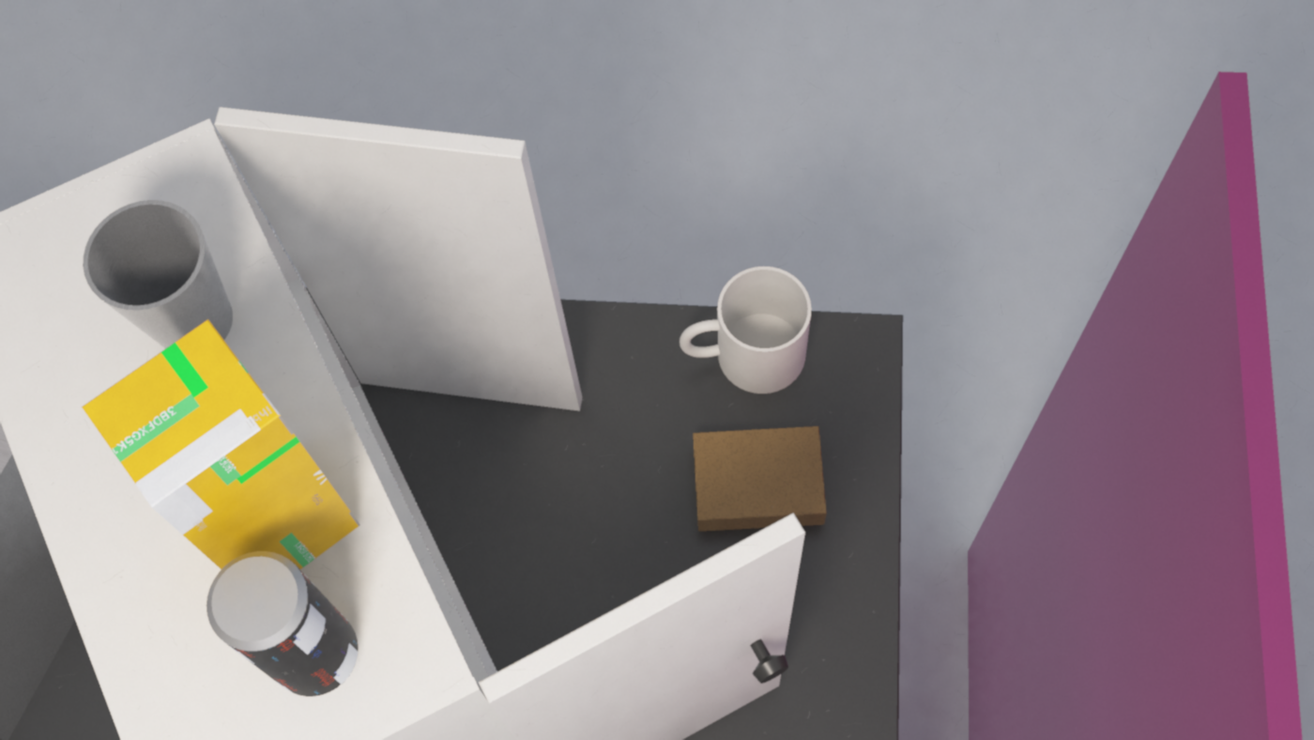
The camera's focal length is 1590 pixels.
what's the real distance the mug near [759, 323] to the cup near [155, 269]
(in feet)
2.2 ft.
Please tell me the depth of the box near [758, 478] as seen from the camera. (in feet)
4.8 ft.
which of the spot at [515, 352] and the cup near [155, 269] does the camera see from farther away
The spot at [515, 352].
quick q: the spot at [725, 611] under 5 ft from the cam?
Yes.
